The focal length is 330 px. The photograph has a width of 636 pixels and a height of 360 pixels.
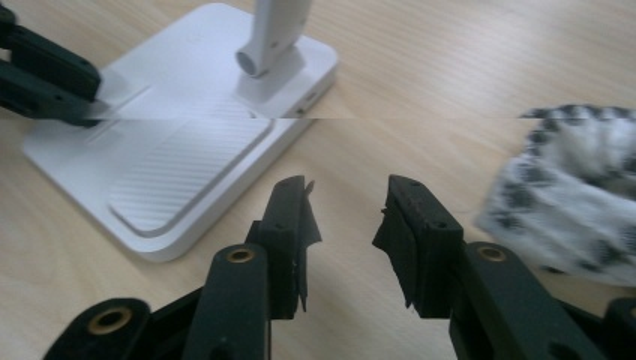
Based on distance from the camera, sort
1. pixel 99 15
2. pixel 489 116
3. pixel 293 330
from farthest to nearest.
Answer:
1. pixel 99 15
2. pixel 489 116
3. pixel 293 330

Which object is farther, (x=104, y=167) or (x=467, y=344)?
(x=104, y=167)

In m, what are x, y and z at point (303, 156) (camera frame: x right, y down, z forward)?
(-0.007, -0.014, 0.186)

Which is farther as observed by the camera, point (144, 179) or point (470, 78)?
point (470, 78)

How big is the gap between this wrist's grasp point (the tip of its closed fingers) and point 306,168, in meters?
0.073

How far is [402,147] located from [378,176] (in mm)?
25

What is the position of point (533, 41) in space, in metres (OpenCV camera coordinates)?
(0.160, -0.104, 0.239)

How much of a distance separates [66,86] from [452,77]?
23.0 centimetres

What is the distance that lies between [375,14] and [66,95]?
8.45 inches

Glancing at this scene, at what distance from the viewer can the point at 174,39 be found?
220 mm

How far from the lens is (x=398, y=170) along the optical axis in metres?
0.182

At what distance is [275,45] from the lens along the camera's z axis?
0.502 feet

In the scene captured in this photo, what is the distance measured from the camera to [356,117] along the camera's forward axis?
0.201 m

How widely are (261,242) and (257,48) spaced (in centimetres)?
10.7

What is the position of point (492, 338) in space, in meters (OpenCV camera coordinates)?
(0.029, 0.026, 0.054)

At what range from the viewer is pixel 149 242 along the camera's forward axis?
0.464 feet

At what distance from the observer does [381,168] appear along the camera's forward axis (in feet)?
0.599

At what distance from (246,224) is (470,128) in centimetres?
14.3

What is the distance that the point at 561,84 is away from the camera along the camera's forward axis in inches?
8.52

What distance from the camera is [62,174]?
16.3 cm

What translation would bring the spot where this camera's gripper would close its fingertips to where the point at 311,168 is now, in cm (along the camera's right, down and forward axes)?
(-1.2, -1.5, 7.0)

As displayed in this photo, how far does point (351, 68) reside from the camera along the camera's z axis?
22.3 centimetres

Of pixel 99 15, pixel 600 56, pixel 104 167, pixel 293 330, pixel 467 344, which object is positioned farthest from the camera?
pixel 99 15

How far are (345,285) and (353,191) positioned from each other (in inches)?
1.97

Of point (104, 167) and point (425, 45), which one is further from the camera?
point (425, 45)

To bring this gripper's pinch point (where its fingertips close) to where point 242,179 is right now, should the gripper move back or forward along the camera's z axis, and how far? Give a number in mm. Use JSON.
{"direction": "forward", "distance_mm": 50}

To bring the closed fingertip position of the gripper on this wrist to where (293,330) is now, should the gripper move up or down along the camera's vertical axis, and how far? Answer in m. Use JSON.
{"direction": "down", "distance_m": 0.056}
